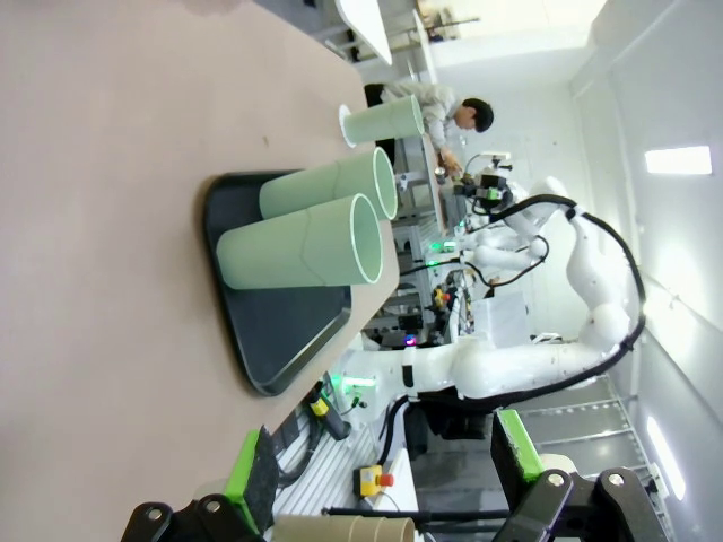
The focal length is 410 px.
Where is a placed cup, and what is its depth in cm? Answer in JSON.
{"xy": [328, 243], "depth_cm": 35.7}
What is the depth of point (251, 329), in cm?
45.8
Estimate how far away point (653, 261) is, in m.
3.147
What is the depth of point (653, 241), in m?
3.121
